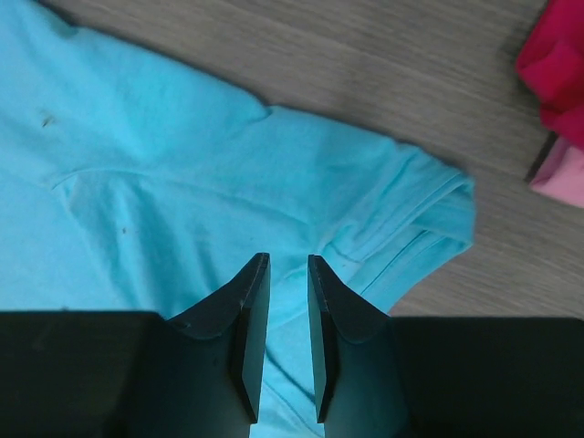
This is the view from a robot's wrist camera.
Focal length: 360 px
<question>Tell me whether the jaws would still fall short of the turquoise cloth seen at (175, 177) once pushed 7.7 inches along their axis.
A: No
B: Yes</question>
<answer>A</answer>
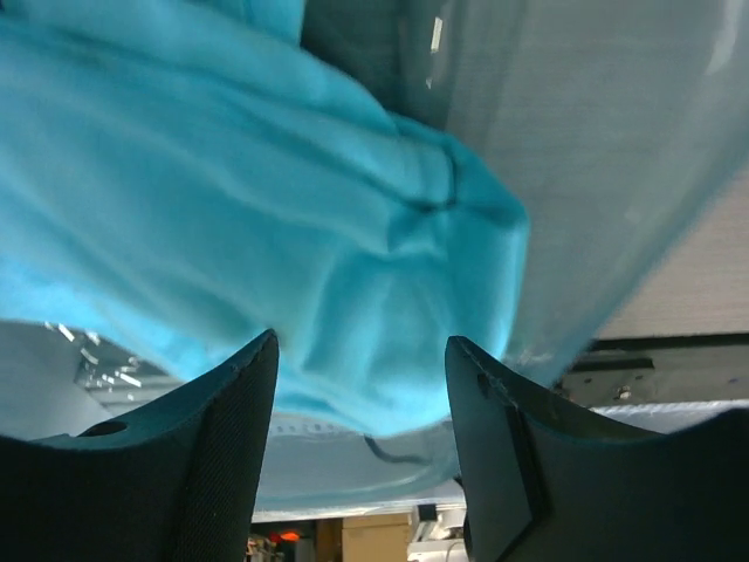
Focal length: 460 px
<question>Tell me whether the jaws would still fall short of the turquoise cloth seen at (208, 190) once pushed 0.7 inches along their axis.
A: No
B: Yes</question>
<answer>B</answer>
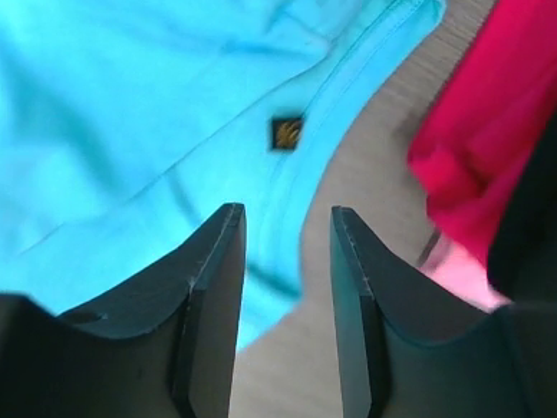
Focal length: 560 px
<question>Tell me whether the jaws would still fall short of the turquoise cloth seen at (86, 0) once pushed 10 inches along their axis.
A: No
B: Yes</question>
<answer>A</answer>
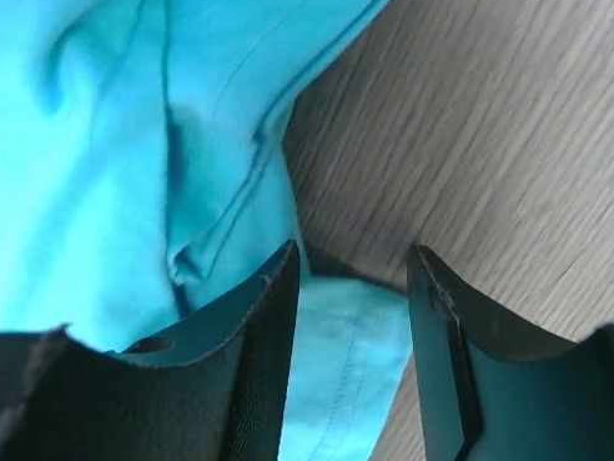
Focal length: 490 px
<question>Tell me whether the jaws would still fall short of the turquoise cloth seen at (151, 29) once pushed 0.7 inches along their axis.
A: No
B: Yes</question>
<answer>B</answer>
